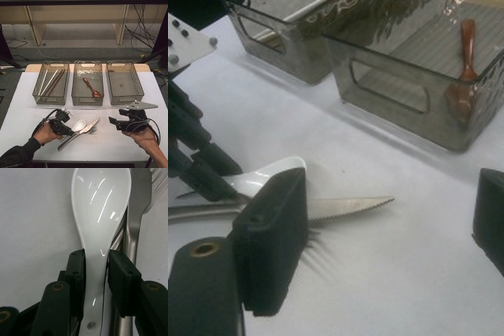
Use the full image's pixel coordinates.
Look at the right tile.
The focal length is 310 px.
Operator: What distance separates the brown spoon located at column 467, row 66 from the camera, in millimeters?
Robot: Around 310 millimeters.
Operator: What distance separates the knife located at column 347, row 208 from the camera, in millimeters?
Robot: Around 237 millimeters.
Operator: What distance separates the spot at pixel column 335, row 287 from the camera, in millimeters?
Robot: Around 212 millimeters.
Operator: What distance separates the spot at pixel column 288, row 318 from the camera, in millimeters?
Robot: Around 208 millimeters.
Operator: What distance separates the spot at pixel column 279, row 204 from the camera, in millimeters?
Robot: Around 75 millimeters.
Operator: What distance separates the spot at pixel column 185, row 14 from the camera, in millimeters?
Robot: Around 540 millimeters.
